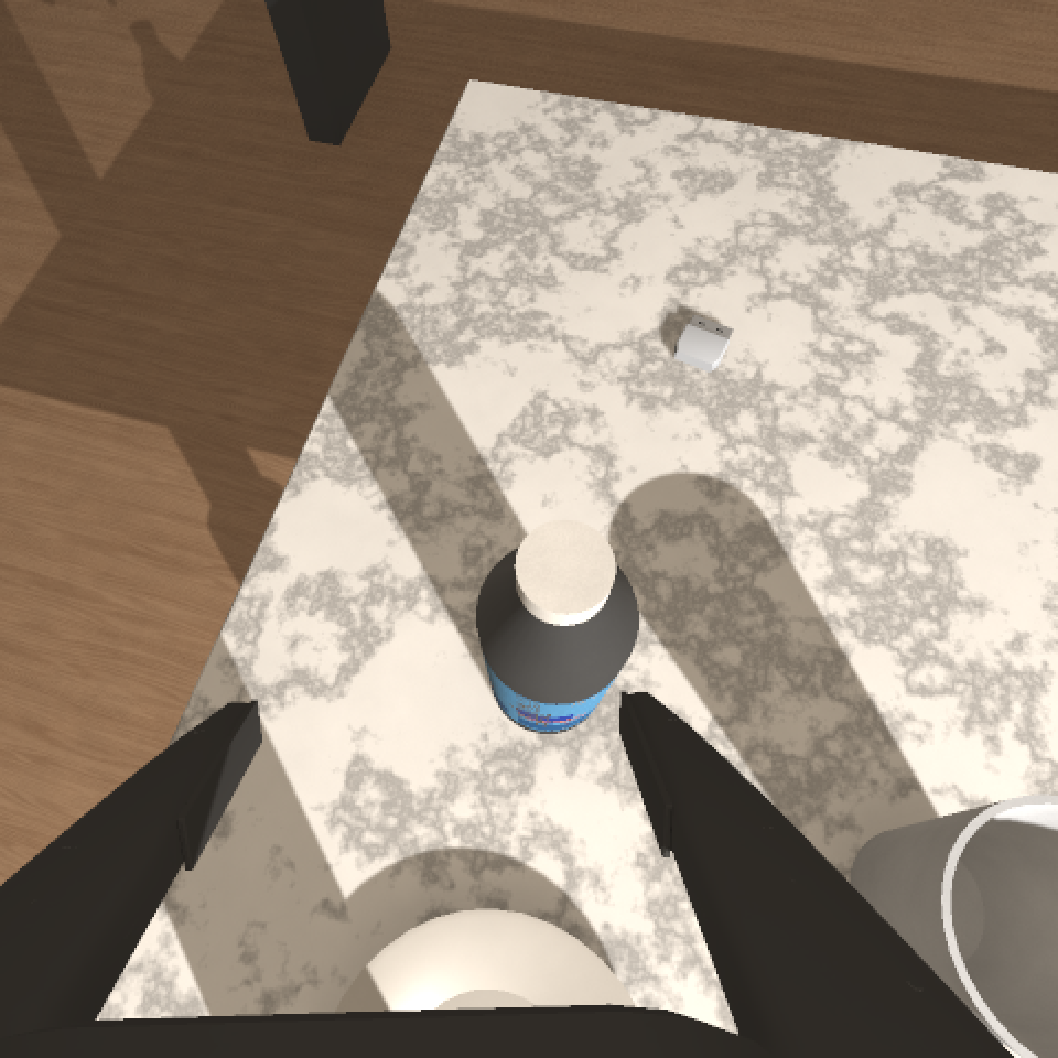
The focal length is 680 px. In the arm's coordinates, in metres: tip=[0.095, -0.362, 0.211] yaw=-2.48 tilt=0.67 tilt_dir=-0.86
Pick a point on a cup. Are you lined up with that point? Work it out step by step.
Cup: pixel (1048, 924)
Going straight down, the gripper lands at: (490, 774)
Error right in the picture ~ 0.231 m
Error up in the picture ~ -0.067 m
Picture right, in the arm's axes = (cos(yaw), sin(yaw)) = (cos(-2.48), sin(-2.48)) = (-0.789, -0.614)
Picture up, in the arm's axes = (-sin(yaw), cos(yaw)) = (0.614, -0.789)
Move = error right * picture right + error up * picture up = 0.231 * (-0.789, -0.614) + (-0.067) * (0.614, -0.789) = (-0.223, -0.089) m
New position = tip + move = (0.095, -0.362) + (-0.223, -0.089) = (-0.128, -0.451) m
Length of the move = sqrt((-0.223)**2 + (-0.089)**2) = 0.240 m
Lined up (within 0.02 m)? 0.240 >= 0.02, so no
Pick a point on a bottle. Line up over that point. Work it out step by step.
Bottle: pixel (545, 651)
Going straight down, the gripper lands at: (490, 774)
Error right in the picture ~ 0.025 m
Error up in the picture ~ 0.031 m
Picture right, in the arm's axes = (cos(yaw), sin(yaw)) = (cos(-2.48), sin(-2.48)) = (-0.789, -0.614)
Picture up, in the arm's axes = (-sin(yaw), cos(yaw)) = (0.614, -0.789)
Move = error right * picture right + error up * picture up = 0.025 * (-0.789, -0.614) + 0.031 * (0.614, -0.789) = (-0.001, -0.040) m
New position = tip + move = (0.095, -0.362) + (-0.001, -0.040) = (0.094, -0.402) m
Length of the move = sqrt((-0.001)**2 + (-0.040)**2) = 0.040 m
Lined up before the move (within 0.02 m)? 0.040 >= 0.02, so no
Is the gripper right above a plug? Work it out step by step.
Plug: pixel (702, 342)
Going straight down, the gripper lands at: (490, 774)
Error right in the picture ~ 0.141 m
Error up in the picture ~ 0.255 m
Picture right, in the arm's axes = (cos(yaw), sin(yaw)) = (cos(-2.48), sin(-2.48)) = (-0.789, -0.614)
Picture up, in the arm's axes = (-sin(yaw), cos(yaw)) = (0.614, -0.789)
Move = error right * picture right + error up * picture up = 0.141 * (-0.789, -0.614) + 0.255 * (0.614, -0.789) = (0.045, -0.288) m
New position = tip + move = (0.095, -0.362) + (0.045, -0.288) = (0.140, -0.650) m
Length of the move = sqrt(0.045**2 + (-0.288)**2) = 0.291 m
Lined up (within 0.02 m)? 0.291 >= 0.02, so no
